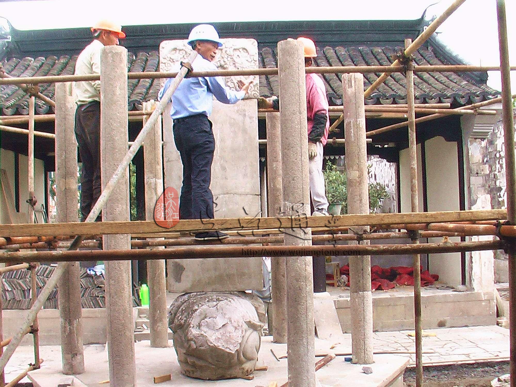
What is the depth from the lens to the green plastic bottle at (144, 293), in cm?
910.2
